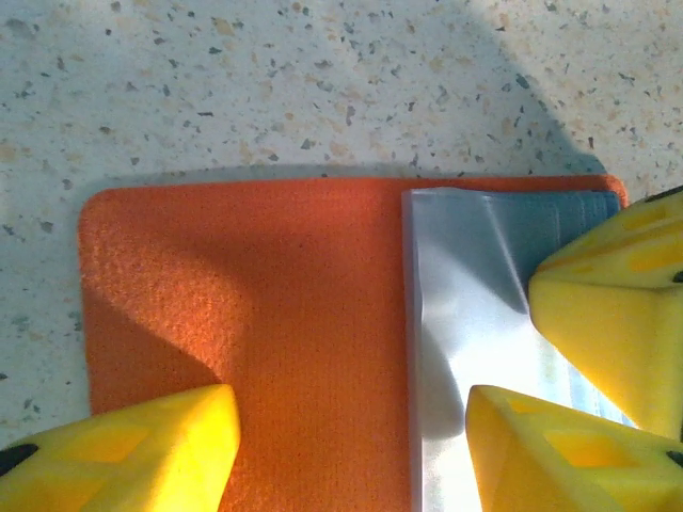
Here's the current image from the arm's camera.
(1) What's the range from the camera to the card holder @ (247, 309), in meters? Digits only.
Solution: 0.095
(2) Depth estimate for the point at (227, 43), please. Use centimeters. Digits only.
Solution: 9.6
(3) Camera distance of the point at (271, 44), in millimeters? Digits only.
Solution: 99
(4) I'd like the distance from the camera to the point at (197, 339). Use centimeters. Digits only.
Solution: 9.2
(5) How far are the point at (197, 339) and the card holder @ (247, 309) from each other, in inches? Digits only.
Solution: 0.5
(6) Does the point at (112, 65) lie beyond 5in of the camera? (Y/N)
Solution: N.
